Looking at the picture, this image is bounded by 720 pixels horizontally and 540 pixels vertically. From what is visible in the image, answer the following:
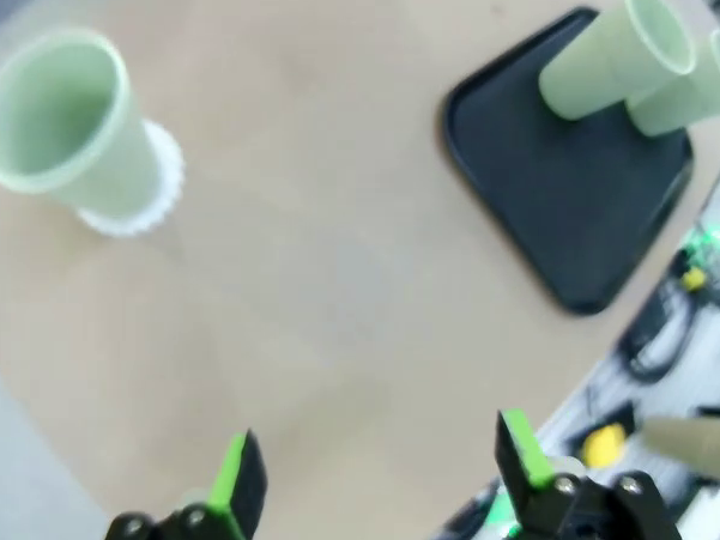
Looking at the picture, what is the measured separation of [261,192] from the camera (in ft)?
1.119

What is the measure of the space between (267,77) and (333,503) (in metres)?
0.371

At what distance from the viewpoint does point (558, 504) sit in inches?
3.15

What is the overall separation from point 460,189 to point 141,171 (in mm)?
263

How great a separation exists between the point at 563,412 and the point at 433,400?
1.024ft

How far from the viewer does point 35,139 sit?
207 mm

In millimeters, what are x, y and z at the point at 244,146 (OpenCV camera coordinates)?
(-94, -101, 341)

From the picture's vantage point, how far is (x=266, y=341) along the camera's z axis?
33.3 cm

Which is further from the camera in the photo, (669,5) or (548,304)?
(669,5)

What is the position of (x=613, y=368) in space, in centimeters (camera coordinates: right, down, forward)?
(39.0, 15.0, 57.9)

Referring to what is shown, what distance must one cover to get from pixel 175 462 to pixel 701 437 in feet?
2.195

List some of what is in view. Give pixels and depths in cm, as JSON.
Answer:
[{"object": "tray", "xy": [572, 181], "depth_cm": 40.7}, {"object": "cup", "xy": [56, 126], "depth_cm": 22.4}]

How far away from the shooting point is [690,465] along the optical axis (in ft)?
1.548

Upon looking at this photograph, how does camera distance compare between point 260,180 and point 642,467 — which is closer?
point 260,180

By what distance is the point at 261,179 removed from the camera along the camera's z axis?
0.342m

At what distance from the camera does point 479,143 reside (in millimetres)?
384

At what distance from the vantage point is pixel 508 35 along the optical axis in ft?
1.327

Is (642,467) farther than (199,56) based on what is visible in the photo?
Yes
